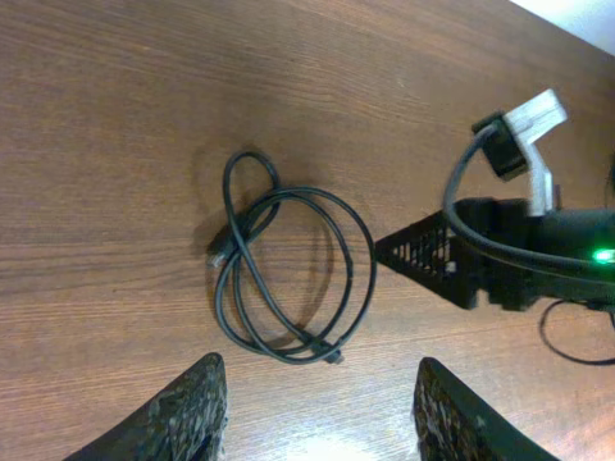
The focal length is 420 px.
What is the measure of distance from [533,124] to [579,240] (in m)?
0.081

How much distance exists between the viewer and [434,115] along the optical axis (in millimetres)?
500

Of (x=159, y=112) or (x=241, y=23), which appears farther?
(x=241, y=23)

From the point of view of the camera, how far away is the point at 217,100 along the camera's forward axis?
0.362 meters

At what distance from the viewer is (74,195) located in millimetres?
297

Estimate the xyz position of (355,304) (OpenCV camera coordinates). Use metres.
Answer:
(0.046, 0.071, 0.398)

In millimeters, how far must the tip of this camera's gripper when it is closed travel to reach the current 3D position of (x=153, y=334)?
245

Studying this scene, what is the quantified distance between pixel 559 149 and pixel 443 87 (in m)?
0.263

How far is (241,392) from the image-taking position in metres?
0.331

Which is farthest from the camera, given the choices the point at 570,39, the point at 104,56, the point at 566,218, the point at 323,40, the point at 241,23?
the point at 570,39

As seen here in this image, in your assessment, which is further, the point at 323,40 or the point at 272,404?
the point at 323,40

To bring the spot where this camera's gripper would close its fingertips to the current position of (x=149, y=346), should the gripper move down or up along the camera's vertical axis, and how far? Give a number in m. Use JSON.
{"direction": "down", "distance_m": 0.050}

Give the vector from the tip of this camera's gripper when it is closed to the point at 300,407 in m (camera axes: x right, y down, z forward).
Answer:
(-0.010, 0.117, 0.258)

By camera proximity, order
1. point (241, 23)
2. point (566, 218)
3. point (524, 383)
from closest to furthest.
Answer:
point (566, 218) → point (241, 23) → point (524, 383)

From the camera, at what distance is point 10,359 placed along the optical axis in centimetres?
26.5

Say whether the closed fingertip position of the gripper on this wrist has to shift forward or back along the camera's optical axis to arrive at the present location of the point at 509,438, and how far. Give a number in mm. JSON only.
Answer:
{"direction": "back", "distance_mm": 36}

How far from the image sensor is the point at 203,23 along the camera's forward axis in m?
0.367

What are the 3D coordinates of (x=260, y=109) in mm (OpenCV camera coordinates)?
(-42, -110, 382)

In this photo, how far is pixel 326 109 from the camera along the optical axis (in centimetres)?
41.9

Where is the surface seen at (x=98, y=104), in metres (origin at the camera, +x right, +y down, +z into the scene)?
(-0.155, -0.093, 0.314)

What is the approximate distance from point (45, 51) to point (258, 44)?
17.3cm

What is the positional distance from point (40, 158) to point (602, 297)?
363mm

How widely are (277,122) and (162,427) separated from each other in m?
0.351

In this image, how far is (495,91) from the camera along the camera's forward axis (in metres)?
0.574

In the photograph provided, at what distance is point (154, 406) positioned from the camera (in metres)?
0.070

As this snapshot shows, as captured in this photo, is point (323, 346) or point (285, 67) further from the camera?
point (285, 67)

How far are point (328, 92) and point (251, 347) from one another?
0.849 feet
